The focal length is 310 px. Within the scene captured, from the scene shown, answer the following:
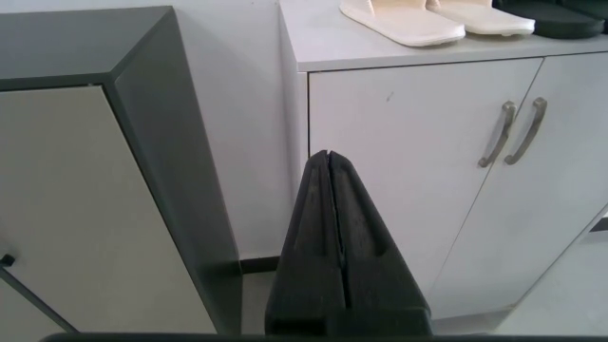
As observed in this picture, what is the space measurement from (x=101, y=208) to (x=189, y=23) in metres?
0.302

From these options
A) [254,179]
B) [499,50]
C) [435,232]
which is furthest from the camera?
[254,179]

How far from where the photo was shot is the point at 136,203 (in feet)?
1.182

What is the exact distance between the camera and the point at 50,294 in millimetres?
465

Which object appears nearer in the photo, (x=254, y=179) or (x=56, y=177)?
(x=56, y=177)

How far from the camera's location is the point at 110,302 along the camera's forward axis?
0.497 metres

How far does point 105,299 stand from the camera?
1.604 feet

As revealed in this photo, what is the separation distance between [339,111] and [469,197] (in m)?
0.226

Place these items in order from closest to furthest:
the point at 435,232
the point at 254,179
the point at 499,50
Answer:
the point at 499,50
the point at 435,232
the point at 254,179

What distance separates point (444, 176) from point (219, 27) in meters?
0.397

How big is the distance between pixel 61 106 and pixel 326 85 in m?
0.240

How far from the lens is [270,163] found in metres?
0.677

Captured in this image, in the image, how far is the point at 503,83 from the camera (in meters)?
0.296

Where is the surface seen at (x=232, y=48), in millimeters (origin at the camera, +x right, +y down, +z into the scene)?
(-118, -209, 507)

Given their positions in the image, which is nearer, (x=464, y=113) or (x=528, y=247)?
(x=464, y=113)

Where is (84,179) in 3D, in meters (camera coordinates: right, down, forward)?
(-0.237, 0.004, 0.329)

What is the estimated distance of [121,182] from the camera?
33.8 centimetres

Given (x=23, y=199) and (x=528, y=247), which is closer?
(x=23, y=199)

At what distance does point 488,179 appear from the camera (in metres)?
0.385

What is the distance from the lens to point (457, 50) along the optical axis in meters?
0.271

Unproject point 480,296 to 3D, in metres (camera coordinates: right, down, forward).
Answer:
(0.367, 0.253, 0.639)

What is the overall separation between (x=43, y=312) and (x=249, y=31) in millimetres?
562

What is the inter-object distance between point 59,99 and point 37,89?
0.016 m
